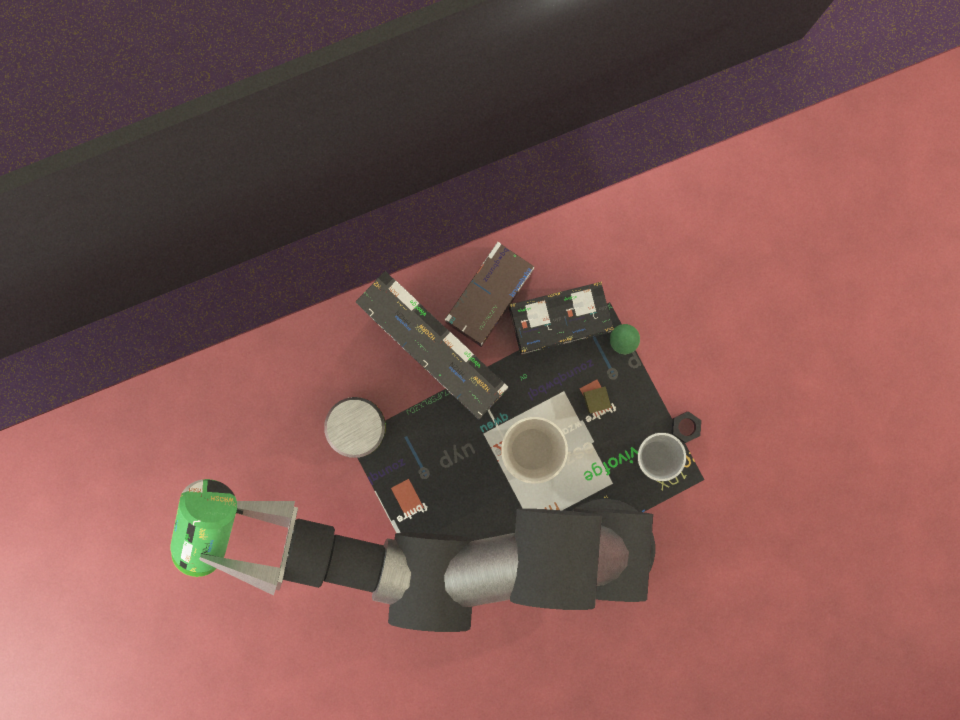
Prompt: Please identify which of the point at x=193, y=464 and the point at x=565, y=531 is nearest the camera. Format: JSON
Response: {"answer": "point at x=565, y=531"}

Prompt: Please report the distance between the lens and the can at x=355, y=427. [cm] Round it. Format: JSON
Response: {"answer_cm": 218}

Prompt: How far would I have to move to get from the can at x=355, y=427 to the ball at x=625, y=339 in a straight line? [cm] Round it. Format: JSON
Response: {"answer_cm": 40}

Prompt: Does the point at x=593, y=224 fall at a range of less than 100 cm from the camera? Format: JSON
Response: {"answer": false}

